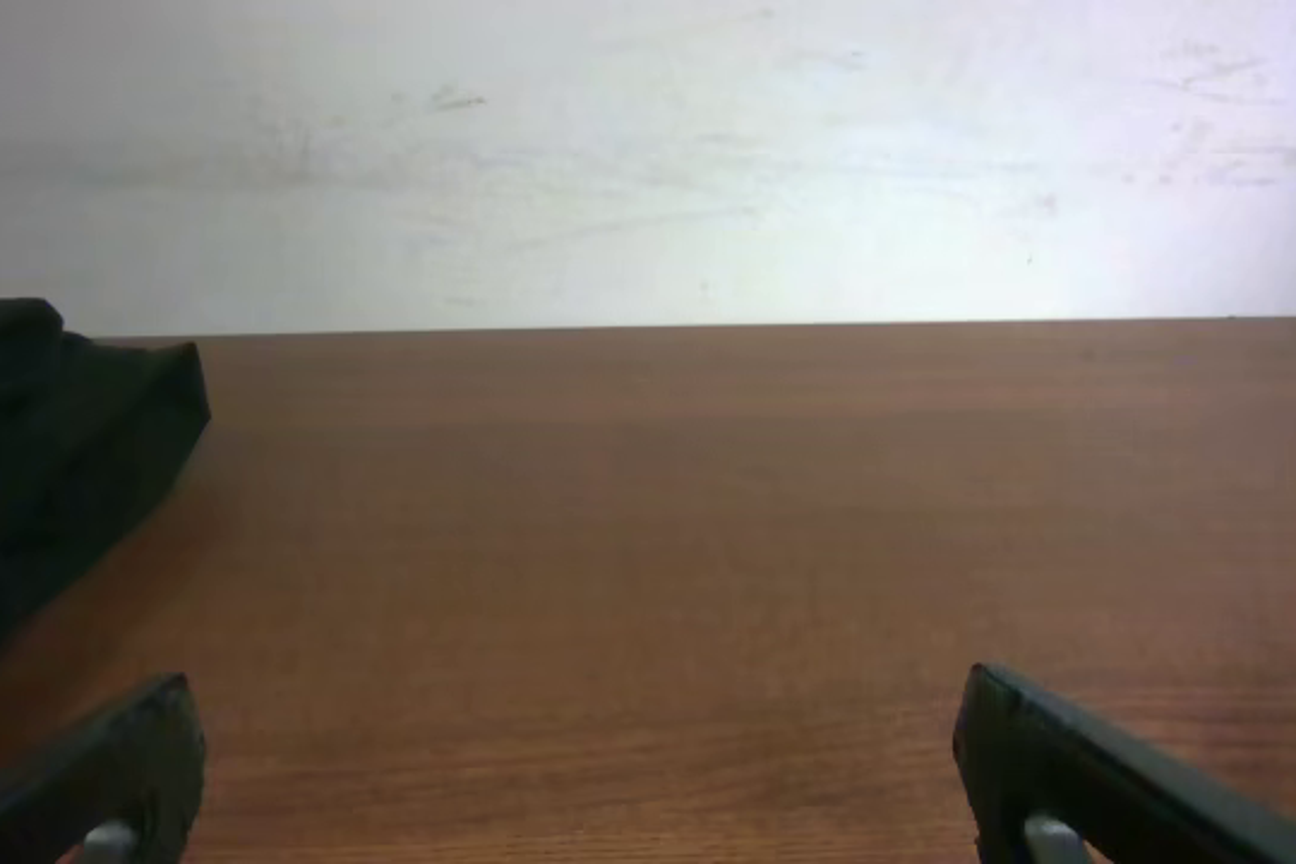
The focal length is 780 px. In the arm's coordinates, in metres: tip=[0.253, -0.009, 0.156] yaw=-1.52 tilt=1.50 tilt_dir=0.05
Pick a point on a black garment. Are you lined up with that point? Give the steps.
Black garment: pixel (10, 433)
Where the gripper would land if lowered straight down: below the picture
Error right in the picture ≈ -0.240 m
Error up in the picture ≈ 0.212 m
Picture right, in the arm's axes = (cos(yaw), sin(yaw)) = (cos(-1.52), sin(-1.52)) = (0.051, -0.999)
Picture up, in the arm's axes = (-sin(yaw), cos(yaw)) = (0.999, 0.051)
Move = error right × picture right + error up × picture up = -0.240 × (0.051, -0.999) + 0.212 × (0.999, 0.051) = (0.200, 0.251) m
Goal = tip + move = (0.253, -0.009) + (0.200, 0.251) = (0.453, 0.242) m
Distance to move = √(0.200² + 0.251²) = 0.321 m
Lined up (within 0.02 m)? 0.321 ≥ 0.02, so no
